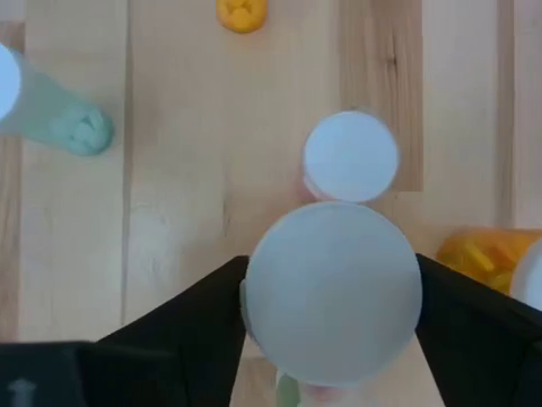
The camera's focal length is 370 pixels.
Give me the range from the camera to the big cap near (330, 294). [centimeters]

8.7 cm

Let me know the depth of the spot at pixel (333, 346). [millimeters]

86 mm

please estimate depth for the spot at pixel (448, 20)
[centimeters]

16.5 cm

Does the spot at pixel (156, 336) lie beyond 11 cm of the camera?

No

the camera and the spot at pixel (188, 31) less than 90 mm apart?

No

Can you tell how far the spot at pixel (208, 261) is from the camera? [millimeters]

163 mm

